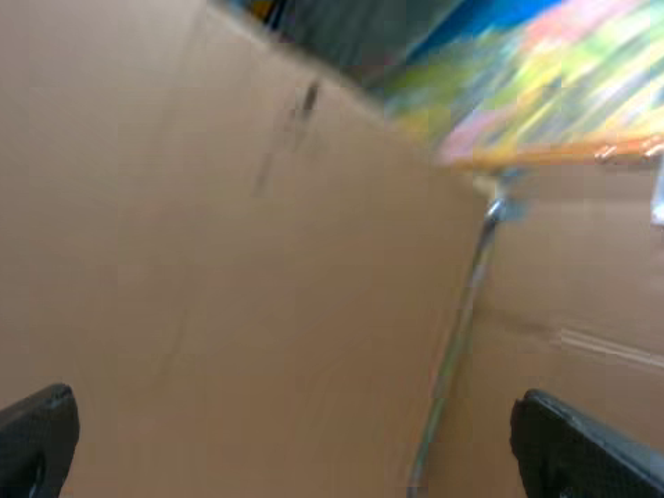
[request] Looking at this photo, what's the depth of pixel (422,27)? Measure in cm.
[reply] Around 235.8 centimetres.
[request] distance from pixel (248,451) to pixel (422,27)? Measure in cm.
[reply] Around 229.8 centimetres.
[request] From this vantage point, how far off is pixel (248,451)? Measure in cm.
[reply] Around 68.3 centimetres.
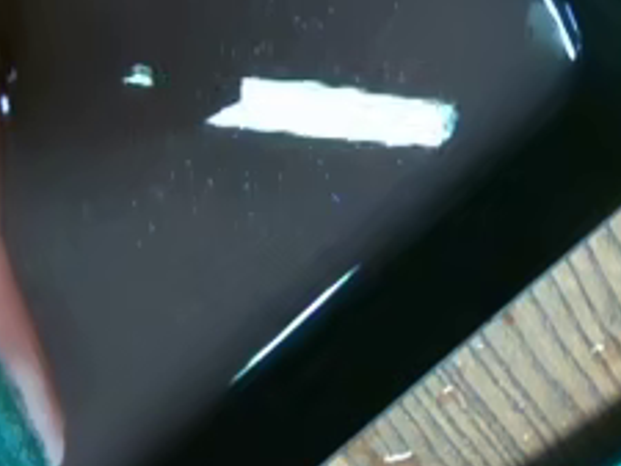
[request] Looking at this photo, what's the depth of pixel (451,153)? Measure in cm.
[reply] Around 21.2 centimetres.
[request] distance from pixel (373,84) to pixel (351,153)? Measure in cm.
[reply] Around 1.6 centimetres.
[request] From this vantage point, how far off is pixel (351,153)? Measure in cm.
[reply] Around 20.5 centimetres.
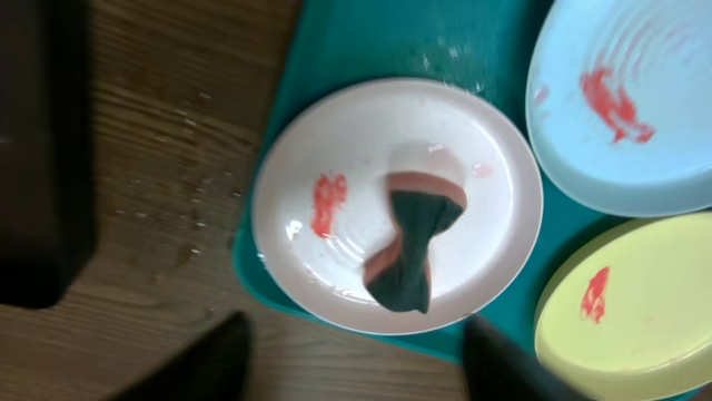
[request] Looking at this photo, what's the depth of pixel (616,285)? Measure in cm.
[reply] Around 28.2 centimetres.
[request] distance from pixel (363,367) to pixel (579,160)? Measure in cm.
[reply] Around 24.4 centimetres.
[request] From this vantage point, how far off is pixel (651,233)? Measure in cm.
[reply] Around 25.5 centimetres.
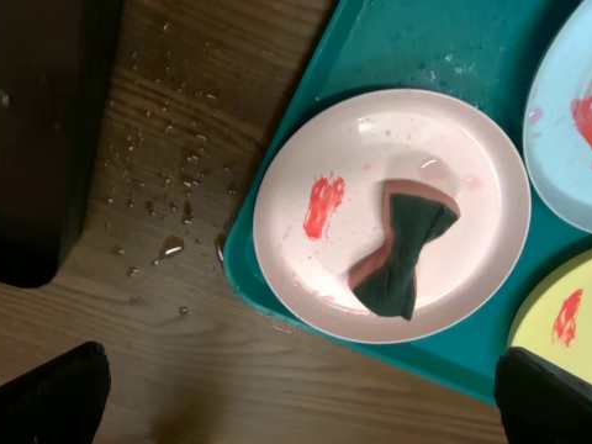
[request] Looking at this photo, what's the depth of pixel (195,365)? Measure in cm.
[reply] Around 34.7 centimetres.
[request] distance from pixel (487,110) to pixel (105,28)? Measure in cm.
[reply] Around 24.0 centimetres.
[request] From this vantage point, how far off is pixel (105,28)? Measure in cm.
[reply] Around 23.2 centimetres.
